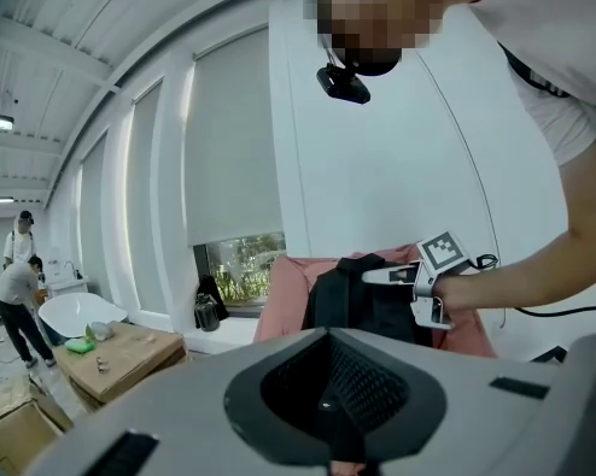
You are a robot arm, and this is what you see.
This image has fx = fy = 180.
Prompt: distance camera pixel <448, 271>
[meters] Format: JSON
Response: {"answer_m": 0.232}

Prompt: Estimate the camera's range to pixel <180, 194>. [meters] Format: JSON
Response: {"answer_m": 1.159}

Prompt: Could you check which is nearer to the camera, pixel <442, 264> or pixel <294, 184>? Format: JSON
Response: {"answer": "pixel <442, 264>"}

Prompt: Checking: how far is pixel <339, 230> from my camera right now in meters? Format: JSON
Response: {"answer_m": 0.723}

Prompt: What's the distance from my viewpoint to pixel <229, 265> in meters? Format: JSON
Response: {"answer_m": 1.360}

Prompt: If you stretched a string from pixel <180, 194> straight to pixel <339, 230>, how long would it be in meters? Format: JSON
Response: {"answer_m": 1.108}

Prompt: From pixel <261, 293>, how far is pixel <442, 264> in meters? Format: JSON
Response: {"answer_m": 1.240}

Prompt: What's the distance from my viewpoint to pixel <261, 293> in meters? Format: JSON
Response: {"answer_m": 1.308}

